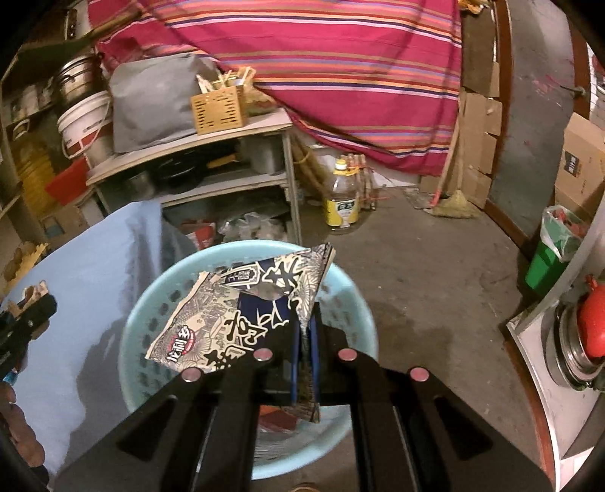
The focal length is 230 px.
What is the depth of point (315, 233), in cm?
109.1
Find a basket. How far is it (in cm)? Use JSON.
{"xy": [219, 110], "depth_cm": 56.3}
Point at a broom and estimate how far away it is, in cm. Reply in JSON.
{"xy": [454, 207], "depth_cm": 110.8}
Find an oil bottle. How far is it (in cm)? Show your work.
Position in the image: (341, 200)
Edge pixels: (325, 196), (359, 196)
Apparent size = 359 − 325 = 34 px
Real size ≈ 15.0 cm
Distance = focal length × real size / apparent size = 230 × 15.0 / 34 = 101.5 cm
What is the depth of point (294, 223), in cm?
83.1
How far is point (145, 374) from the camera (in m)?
0.175
